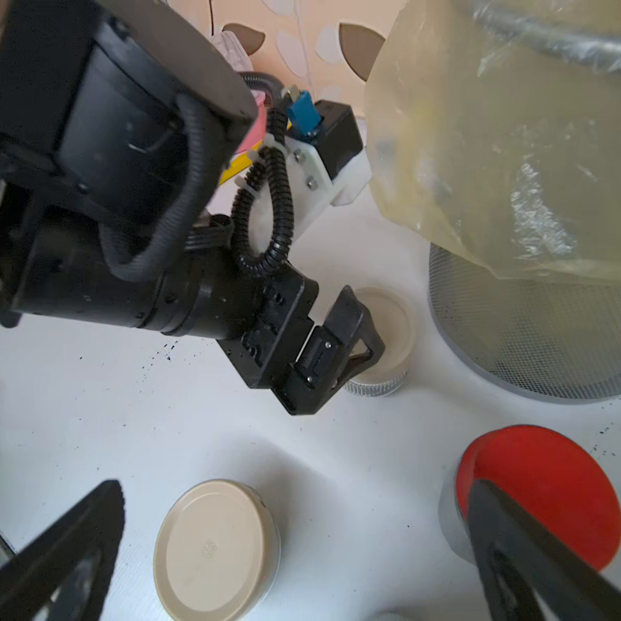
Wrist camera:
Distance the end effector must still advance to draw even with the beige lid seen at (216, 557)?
0.081 m
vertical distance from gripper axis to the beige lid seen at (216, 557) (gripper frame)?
0.169 m down
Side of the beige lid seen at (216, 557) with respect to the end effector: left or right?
left
